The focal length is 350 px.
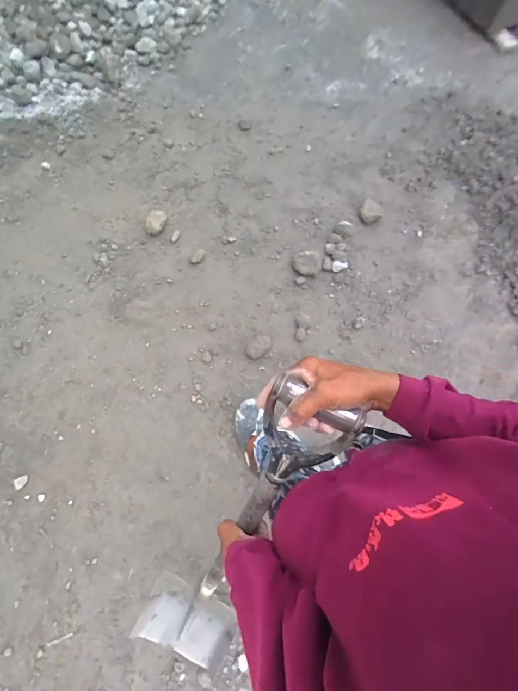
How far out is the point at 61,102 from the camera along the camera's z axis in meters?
1.835

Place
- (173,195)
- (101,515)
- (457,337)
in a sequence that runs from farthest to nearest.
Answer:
(173,195) → (457,337) → (101,515)

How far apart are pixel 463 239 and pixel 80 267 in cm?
181.4

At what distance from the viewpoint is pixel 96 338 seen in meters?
1.473

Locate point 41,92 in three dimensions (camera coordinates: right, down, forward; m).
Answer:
(-1.113, -1.291, 1.806)

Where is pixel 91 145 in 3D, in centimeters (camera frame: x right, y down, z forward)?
(-87.6, -104.6, 184.6)

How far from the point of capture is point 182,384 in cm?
141.6

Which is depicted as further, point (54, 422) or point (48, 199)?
point (48, 199)

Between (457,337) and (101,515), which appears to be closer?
(101,515)

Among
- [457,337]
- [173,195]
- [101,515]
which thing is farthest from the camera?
[173,195]

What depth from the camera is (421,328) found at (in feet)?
5.056

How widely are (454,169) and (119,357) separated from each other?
1.870m

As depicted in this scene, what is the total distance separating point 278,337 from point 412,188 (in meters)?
1.042

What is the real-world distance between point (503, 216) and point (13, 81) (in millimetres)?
2499

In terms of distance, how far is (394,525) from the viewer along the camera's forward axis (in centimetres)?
22.6

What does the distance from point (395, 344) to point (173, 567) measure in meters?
1.206

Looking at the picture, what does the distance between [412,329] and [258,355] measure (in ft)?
2.263

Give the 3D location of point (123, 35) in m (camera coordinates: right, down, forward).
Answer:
(-0.758, -1.740, 1.982)

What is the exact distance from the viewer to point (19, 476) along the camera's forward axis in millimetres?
1312

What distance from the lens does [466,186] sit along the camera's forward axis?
5.857 feet

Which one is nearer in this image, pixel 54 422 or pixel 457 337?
pixel 54 422

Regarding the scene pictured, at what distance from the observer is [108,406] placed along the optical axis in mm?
1396

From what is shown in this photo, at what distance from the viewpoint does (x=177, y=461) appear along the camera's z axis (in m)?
1.332
